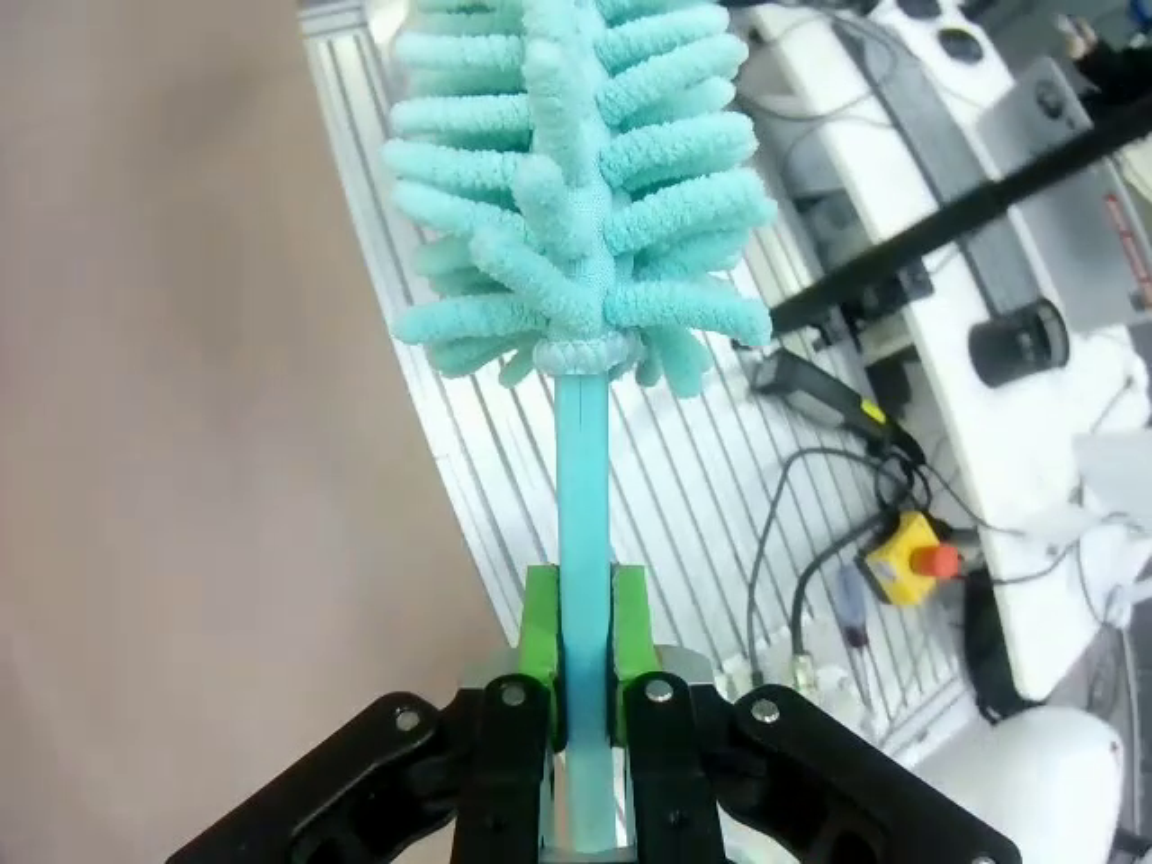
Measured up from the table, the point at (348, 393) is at 15.6 cm.
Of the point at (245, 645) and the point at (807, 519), the point at (807, 519) is lower.
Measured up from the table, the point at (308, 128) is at 16.1 cm.
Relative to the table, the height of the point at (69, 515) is 16.9 cm.
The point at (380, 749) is 46.6 cm above the table.
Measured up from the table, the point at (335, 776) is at 47.0 cm.
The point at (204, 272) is 16.4 cm above the table.
